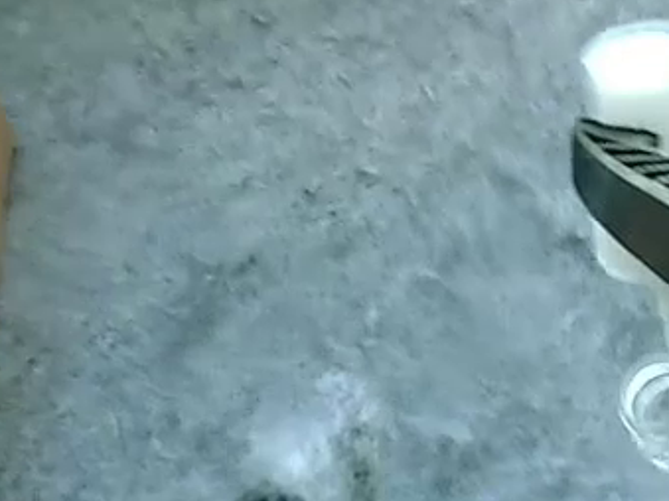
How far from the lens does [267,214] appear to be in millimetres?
300

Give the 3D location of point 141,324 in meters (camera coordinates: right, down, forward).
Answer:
(-0.061, 0.024, 0.288)

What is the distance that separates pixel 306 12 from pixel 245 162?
64 millimetres

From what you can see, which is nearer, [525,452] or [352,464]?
[352,464]

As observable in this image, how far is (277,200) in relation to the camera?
302 millimetres

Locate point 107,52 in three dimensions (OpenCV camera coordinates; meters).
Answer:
(-0.080, -0.070, 0.333)

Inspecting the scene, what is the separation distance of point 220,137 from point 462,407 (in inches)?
4.95

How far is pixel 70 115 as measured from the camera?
0.324 metres

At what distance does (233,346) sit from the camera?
0.925 feet

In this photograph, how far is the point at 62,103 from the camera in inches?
12.83

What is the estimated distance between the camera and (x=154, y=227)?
0.990 ft

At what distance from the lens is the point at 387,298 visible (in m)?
0.283

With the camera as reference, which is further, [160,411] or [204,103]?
[204,103]

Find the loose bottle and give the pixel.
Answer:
(654, 401)

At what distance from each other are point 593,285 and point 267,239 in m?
0.107

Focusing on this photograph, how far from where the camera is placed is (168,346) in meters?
0.284

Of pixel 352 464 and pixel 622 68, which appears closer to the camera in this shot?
pixel 352 464

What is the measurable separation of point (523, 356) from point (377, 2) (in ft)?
0.468
